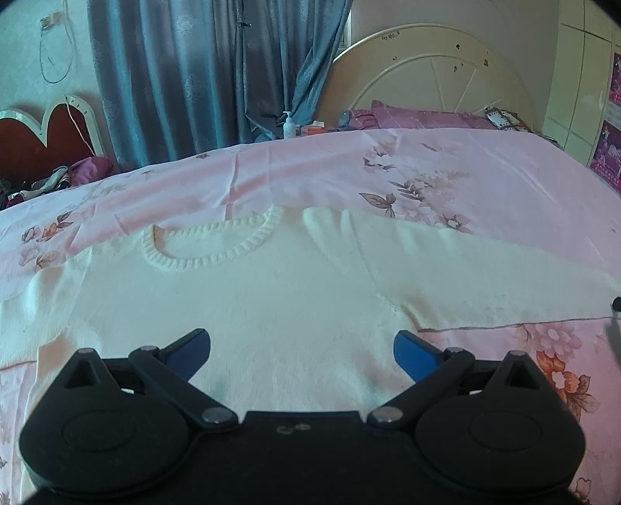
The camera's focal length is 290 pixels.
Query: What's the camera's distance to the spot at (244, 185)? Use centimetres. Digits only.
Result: 39.7
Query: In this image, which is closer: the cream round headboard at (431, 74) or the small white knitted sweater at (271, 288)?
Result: small white knitted sweater
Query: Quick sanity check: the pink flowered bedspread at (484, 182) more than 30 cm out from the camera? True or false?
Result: True.
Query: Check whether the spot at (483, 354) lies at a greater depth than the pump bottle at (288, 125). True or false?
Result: False.
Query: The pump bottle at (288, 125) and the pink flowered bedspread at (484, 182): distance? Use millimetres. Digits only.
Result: 1158
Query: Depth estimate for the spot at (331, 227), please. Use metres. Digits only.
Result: 0.323
